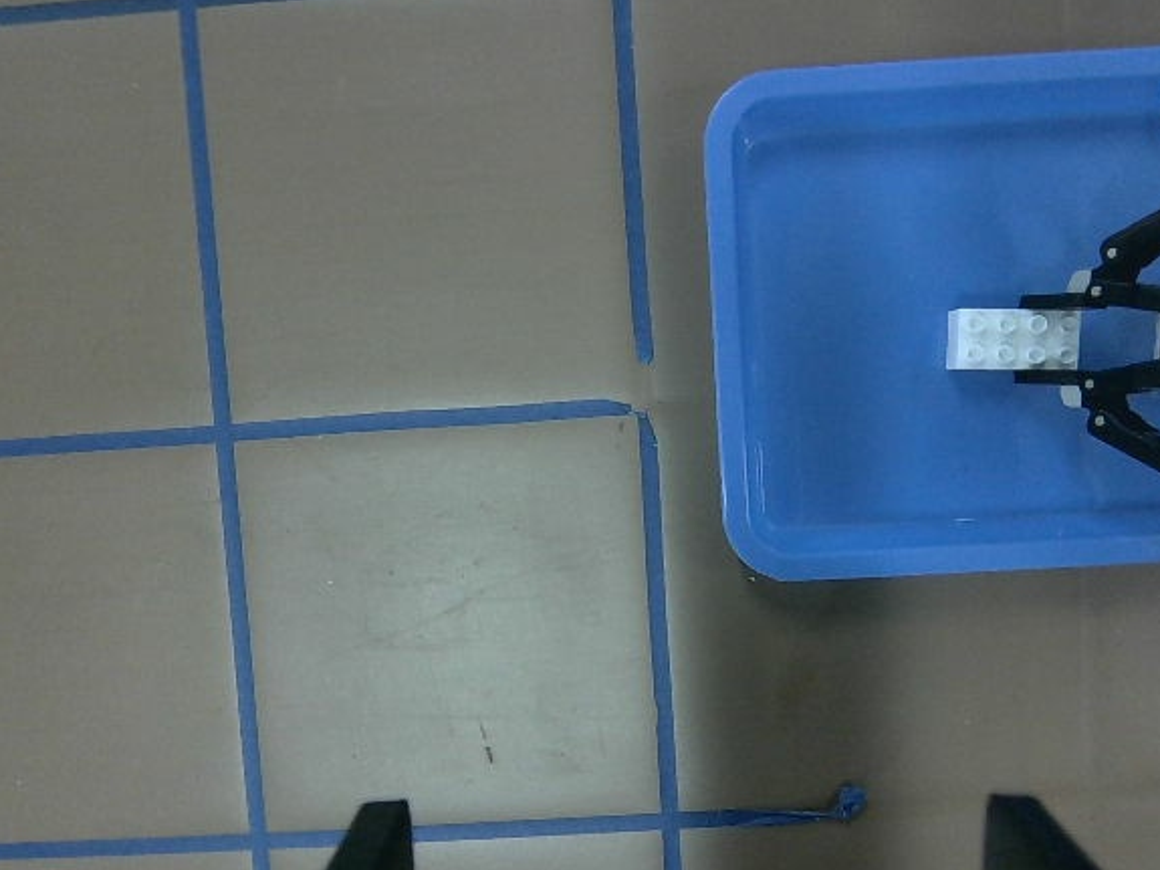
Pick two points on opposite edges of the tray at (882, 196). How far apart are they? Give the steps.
Physical span ≈ 26.1 cm
Opposite edges: (973, 60), (1001, 568)
Apparent span = √((1001 − 973)² + (568 − 60)²) = 509 px
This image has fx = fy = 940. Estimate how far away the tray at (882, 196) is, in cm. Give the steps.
Depth = focal length × physical span ÷ apparent span = 940 × 26.1 ÷ 509 = 48.2 cm
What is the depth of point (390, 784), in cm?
54.3
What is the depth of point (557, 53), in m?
0.515
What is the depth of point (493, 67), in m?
0.516
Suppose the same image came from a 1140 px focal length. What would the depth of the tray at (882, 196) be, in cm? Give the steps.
Depth = focal length × physical span ÷ apparent span = 1140 × 26.1 ÷ 509 = 58.5 cm
